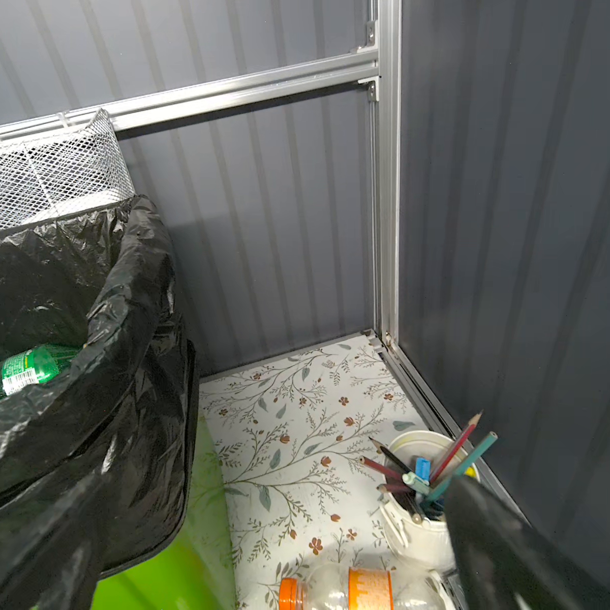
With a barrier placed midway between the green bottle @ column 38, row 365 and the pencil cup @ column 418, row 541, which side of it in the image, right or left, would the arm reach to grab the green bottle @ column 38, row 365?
left

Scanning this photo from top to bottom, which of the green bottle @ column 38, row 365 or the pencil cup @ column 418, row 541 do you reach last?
the pencil cup

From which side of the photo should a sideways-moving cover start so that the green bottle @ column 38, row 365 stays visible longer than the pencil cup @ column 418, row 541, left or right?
right

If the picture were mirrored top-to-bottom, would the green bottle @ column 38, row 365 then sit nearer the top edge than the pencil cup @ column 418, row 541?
no

